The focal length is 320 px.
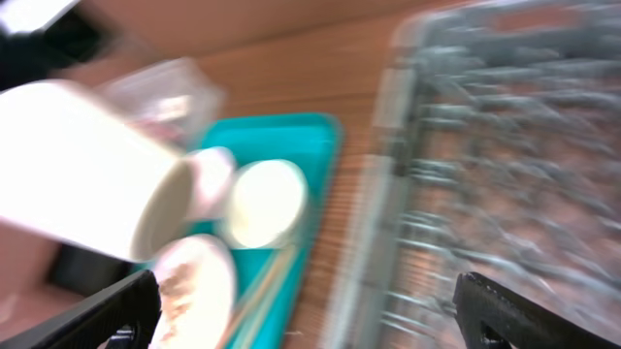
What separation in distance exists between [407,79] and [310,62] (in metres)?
0.290

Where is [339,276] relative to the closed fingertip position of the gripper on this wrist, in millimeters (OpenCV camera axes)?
(36, 82, 261)

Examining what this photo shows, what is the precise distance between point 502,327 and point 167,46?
94.7cm

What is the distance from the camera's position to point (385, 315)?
280 millimetres

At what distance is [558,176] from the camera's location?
0.915 ft

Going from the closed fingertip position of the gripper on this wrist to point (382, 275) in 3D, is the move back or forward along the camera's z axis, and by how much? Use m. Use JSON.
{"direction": "forward", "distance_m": 0.178}

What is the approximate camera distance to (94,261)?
0.631 meters

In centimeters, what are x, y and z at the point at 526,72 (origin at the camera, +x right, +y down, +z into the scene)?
(22.7, -10.5, 32.4)

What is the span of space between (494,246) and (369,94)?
0.852 feet

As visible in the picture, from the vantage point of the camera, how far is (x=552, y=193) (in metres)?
0.277

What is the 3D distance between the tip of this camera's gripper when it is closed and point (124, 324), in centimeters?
4.9

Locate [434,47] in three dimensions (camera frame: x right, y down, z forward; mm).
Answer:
(135, -134, 333)

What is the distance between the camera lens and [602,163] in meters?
0.265

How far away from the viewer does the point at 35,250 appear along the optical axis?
26.13 inches

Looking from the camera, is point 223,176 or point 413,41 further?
point 223,176

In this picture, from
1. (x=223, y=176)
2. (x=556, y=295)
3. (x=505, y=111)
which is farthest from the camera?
(x=223, y=176)

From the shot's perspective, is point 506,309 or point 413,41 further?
point 413,41

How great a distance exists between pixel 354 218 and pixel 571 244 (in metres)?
0.201

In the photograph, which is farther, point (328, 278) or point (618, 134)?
point (328, 278)

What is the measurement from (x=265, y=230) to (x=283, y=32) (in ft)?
1.421

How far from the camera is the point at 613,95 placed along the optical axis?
278 millimetres

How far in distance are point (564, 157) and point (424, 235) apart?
5.59 inches

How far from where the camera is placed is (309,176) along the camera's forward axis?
0.438m

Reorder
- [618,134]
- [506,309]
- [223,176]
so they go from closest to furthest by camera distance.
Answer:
[506,309], [618,134], [223,176]

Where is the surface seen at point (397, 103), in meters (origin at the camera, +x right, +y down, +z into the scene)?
(0.083, -0.065, 0.290)

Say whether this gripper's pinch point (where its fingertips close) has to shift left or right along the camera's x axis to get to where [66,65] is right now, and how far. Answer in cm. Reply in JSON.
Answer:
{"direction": "left", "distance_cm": 16.5}

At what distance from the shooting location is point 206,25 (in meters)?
0.699
